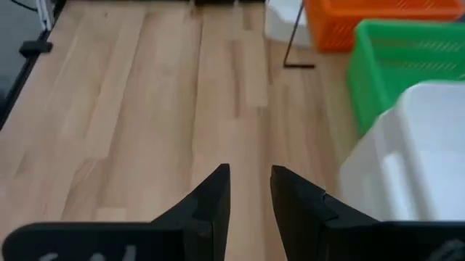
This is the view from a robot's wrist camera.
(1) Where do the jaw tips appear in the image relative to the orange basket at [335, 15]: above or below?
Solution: below
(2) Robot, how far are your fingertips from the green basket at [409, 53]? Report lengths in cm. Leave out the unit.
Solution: 26.7
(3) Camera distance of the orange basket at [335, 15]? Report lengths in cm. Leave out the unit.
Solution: 24.5
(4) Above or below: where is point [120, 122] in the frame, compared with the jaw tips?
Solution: above
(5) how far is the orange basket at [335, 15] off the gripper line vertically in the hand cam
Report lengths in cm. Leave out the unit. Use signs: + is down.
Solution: -8.4
